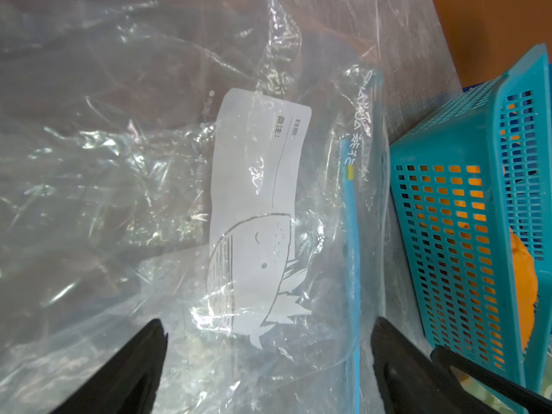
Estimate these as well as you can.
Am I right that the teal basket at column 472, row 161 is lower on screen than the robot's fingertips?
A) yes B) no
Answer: B
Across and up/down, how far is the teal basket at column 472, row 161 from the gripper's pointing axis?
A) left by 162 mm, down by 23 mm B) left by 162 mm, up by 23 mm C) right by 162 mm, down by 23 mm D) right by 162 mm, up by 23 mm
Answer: D
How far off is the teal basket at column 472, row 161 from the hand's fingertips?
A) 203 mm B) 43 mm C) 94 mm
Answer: A
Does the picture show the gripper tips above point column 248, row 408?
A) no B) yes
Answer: B
